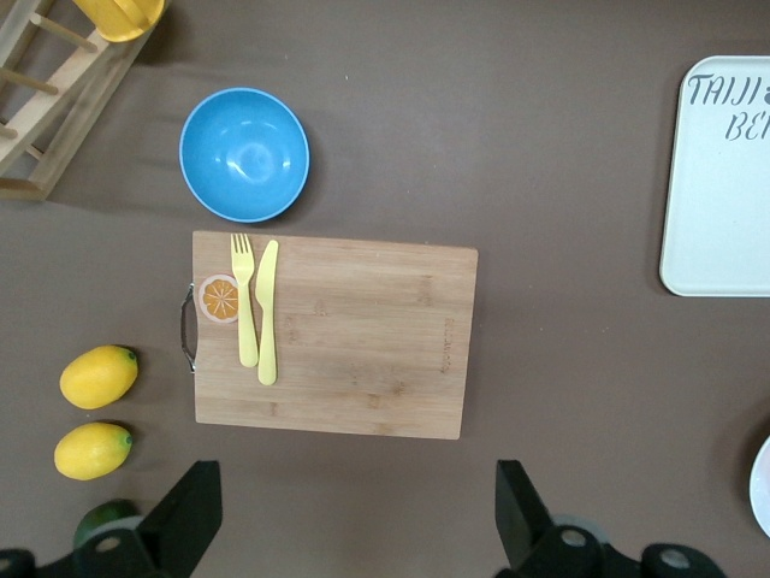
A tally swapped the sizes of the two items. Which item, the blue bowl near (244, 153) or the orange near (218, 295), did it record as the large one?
the orange

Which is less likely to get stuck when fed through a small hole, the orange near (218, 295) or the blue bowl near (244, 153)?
the orange

